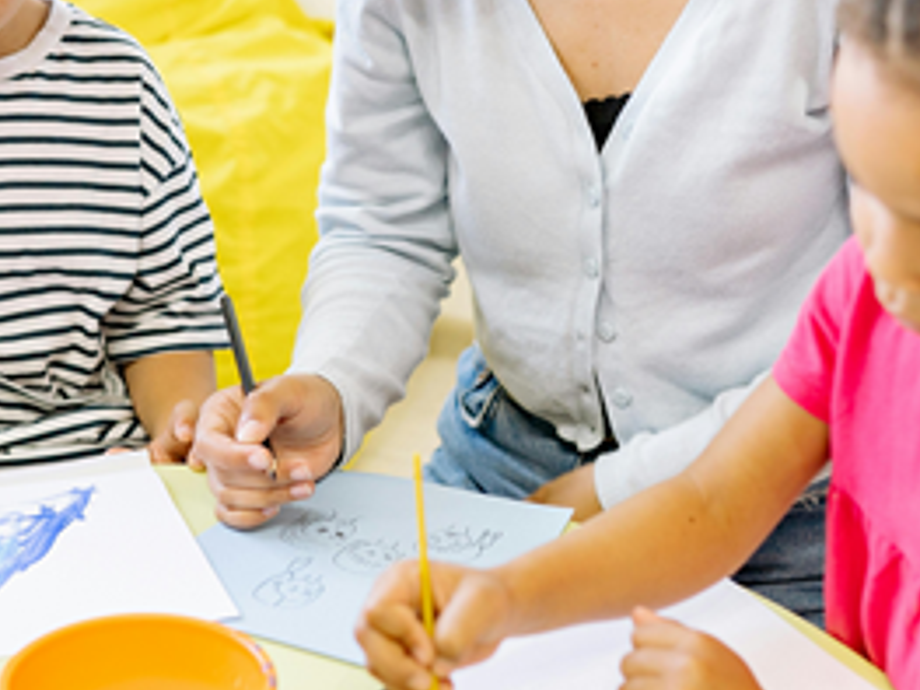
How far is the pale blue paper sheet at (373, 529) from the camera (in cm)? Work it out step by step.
Opposite edges: (248, 633), (552, 505)
True size ≈ 18.2 cm
Apparent size = sqrt((552 - 248)^2 + (633 - 505)^2) = 330 px
Focal length ≈ 1690 px
Distance = focal length * true size / apparent size = 1690 * 18.2 / 330 = 93.2 cm
